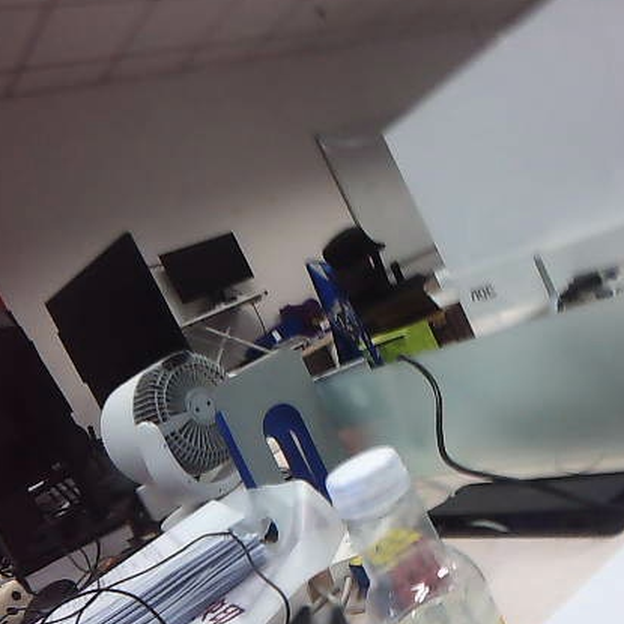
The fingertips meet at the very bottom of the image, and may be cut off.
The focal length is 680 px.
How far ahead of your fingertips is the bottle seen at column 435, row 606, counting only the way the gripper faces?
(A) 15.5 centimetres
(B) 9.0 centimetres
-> (A) 15.5 centimetres
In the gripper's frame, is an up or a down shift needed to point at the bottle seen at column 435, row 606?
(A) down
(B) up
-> (A) down
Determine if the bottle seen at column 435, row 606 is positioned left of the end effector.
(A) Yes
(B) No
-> (B) No
